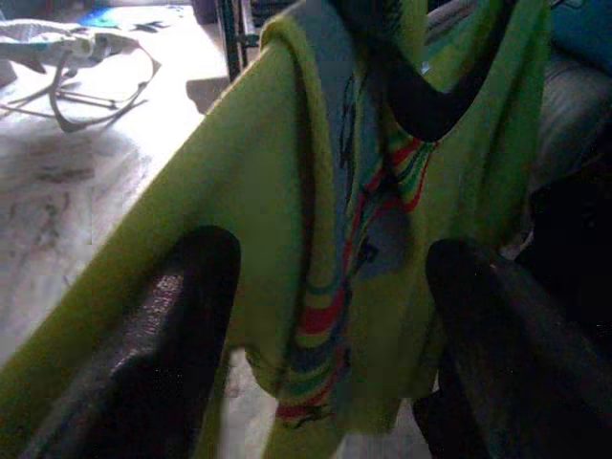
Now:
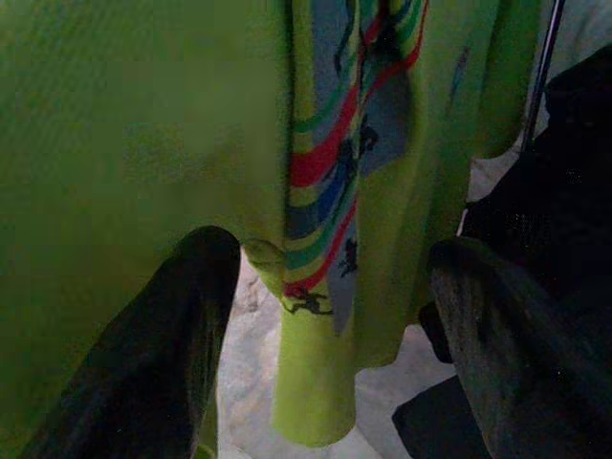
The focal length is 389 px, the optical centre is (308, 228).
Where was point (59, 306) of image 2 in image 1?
out of view
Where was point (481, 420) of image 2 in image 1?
on the gripper
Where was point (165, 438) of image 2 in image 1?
on the gripper
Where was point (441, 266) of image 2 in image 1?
on the gripper
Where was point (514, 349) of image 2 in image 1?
on the gripper
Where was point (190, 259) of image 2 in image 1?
on the gripper
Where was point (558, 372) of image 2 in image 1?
on the gripper
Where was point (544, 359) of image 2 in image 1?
on the gripper
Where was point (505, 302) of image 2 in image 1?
on the gripper
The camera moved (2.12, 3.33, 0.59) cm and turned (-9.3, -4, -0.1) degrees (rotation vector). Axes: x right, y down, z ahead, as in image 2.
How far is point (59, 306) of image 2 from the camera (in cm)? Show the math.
Match in image 1: out of view, so can't triangulate
Depth: about 7.3 cm
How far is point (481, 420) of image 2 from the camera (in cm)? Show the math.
Match in image 1: it moves with the camera, so can't triangulate
Depth: about 7.7 cm
